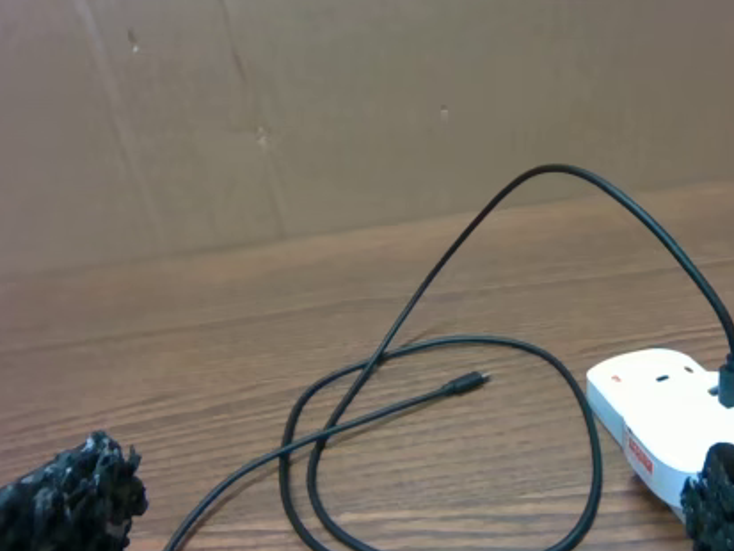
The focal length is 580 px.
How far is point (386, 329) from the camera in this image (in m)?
0.45

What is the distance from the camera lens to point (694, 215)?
51.6 cm

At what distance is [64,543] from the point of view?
3.17 inches

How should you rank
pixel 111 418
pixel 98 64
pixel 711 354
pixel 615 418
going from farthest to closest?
pixel 98 64 → pixel 111 418 → pixel 711 354 → pixel 615 418

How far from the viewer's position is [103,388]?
466 mm

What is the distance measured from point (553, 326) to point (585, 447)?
0.12 meters

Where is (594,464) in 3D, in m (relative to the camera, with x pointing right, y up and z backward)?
(0.121, -0.100, -0.297)

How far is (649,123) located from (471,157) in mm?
187

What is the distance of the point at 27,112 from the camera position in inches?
24.64

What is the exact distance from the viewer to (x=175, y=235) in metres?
0.68

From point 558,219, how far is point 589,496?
0.34 m

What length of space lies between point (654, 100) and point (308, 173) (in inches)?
14.49

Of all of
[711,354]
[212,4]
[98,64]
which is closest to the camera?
[711,354]

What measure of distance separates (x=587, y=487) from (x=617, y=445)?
3.4 cm

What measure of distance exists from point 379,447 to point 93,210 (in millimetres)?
482

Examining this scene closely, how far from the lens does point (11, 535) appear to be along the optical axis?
2.80 inches

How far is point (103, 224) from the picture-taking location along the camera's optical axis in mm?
677

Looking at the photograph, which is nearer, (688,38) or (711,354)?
(711,354)

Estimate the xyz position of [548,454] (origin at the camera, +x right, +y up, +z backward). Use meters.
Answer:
(0.101, -0.099, -0.313)

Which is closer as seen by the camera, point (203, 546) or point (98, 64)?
point (203, 546)

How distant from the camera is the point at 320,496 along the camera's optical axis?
0.32m

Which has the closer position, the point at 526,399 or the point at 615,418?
the point at 615,418

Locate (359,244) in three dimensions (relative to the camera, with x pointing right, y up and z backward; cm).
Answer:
(-0.6, 3.3, -60.7)
